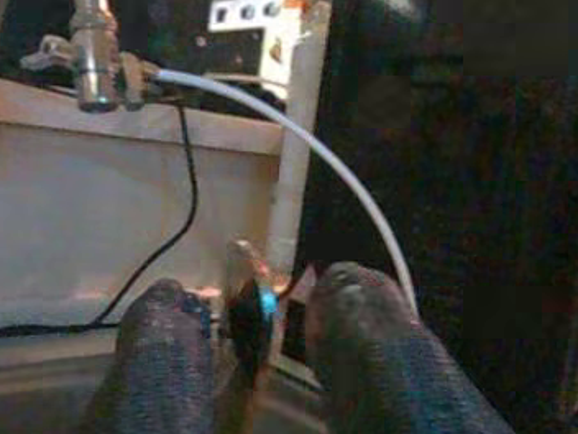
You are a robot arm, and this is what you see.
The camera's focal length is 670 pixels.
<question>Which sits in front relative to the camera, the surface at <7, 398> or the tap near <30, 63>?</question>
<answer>The tap near <30, 63>.</answer>
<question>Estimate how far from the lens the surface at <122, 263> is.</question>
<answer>Approx. 67.5 cm.</answer>
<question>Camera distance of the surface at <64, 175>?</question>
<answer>Approx. 60.6 cm.</answer>
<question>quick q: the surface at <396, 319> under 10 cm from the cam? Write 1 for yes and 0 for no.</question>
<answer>1</answer>
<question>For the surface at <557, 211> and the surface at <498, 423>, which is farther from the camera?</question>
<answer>The surface at <557, 211>.</answer>
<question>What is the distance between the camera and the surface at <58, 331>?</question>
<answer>Approx. 61.7 cm.</answer>
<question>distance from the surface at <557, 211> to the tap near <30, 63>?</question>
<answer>Approx. 38.1 cm.</answer>
